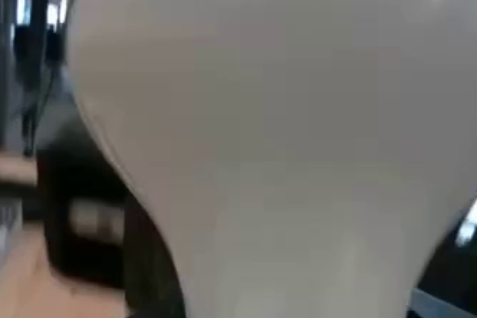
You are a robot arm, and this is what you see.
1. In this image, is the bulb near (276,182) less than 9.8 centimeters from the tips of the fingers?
Yes
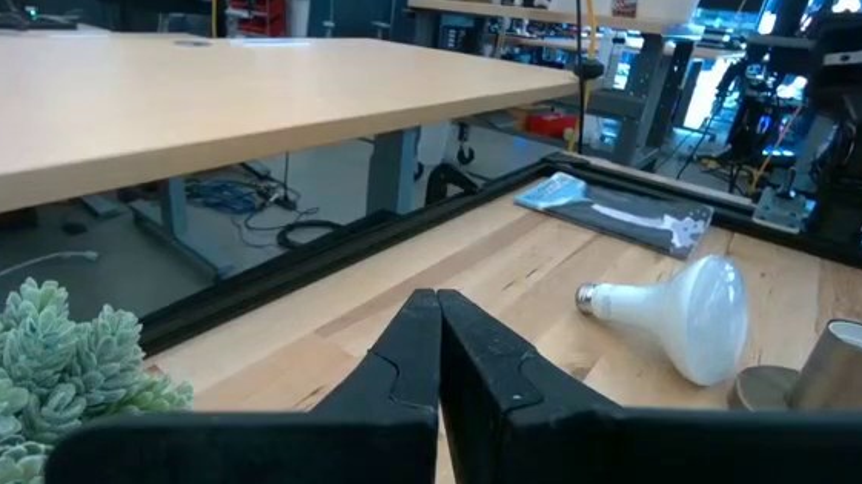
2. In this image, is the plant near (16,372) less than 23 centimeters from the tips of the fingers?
Yes
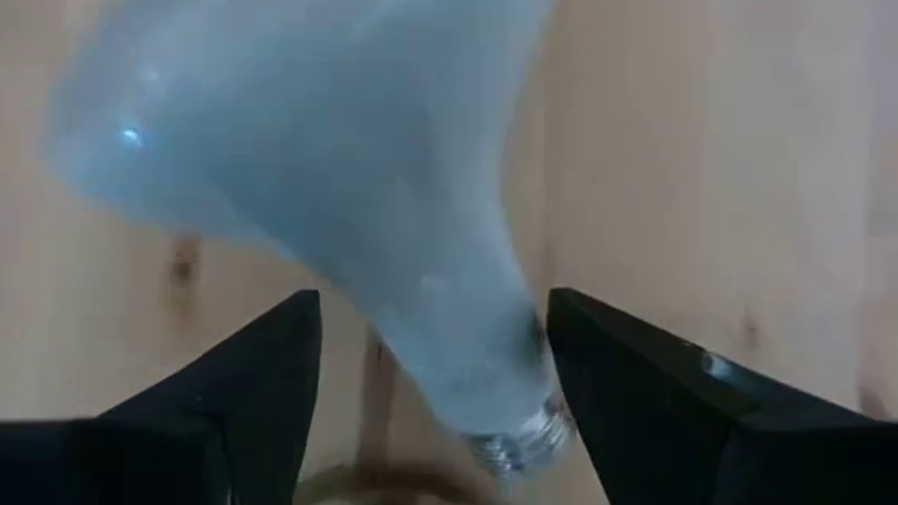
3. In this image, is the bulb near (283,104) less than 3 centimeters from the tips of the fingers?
No
